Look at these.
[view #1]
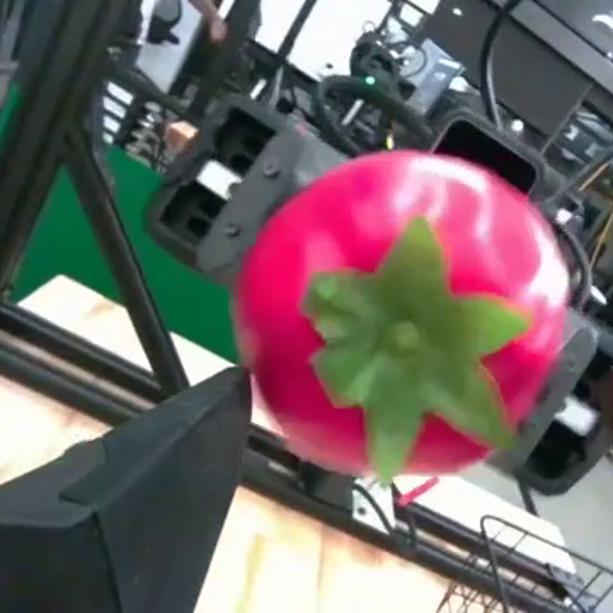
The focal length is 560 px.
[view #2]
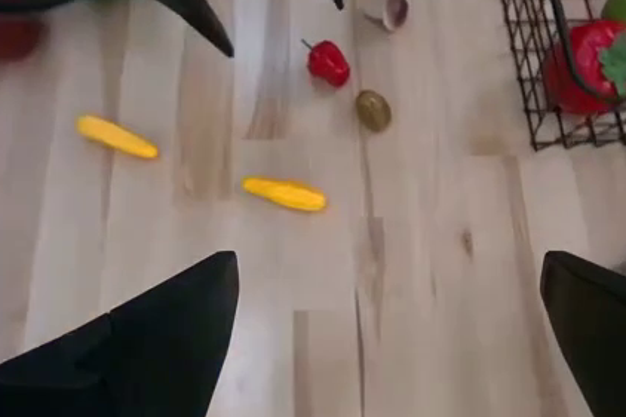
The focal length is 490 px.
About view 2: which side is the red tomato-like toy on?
right
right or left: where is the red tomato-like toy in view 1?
right
